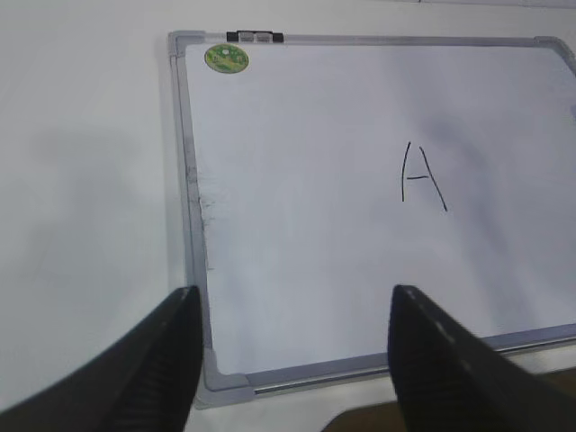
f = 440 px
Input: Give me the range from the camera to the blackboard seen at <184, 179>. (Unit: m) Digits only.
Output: 0.450
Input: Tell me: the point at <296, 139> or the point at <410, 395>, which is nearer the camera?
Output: point at <410, 395>
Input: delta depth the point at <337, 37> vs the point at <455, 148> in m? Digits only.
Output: 0.082
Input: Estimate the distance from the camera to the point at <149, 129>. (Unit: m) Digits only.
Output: 0.480
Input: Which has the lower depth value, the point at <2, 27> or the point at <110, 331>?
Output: point at <110, 331>
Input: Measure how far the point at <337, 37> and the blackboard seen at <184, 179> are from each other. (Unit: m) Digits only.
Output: 0.313
